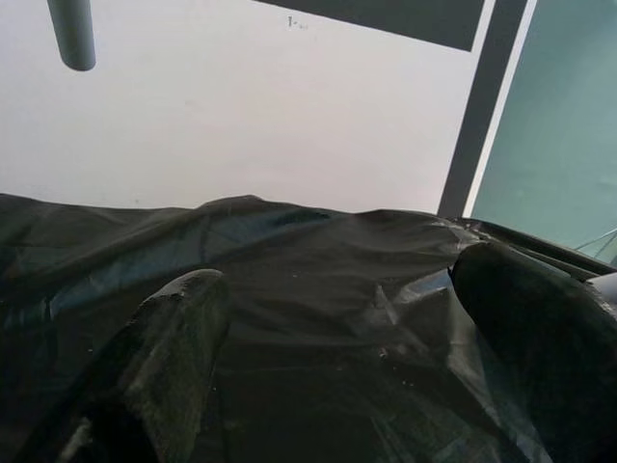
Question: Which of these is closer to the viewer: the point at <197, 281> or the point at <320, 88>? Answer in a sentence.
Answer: That would be the point at <197, 281>.

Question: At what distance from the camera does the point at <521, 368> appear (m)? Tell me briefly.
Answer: Close to 0.079 meters.

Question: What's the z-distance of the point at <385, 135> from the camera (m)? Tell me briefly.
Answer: About 0.603 meters from the camera.

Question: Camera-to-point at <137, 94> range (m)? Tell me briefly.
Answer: Estimated at 0.488 meters.

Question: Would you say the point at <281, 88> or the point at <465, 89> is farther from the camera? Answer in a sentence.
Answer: It's the point at <465, 89>.

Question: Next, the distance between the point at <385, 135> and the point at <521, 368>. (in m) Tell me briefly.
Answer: About 0.557 meters.

